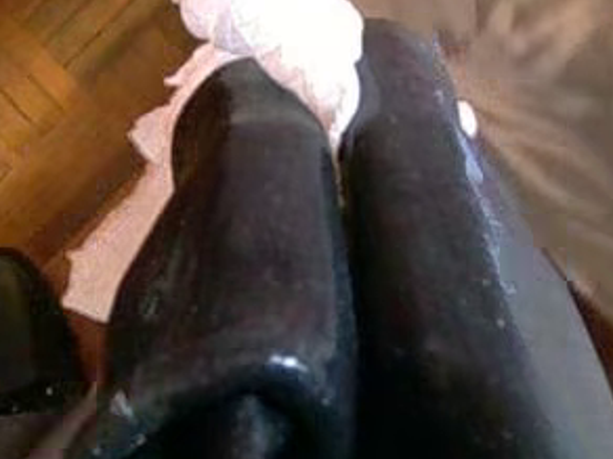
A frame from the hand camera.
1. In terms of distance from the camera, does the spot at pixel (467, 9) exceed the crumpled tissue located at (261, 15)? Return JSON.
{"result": true}
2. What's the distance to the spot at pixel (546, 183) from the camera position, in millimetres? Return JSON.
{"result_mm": 379}
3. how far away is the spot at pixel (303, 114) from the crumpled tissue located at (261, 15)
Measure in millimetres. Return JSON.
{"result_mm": 14}
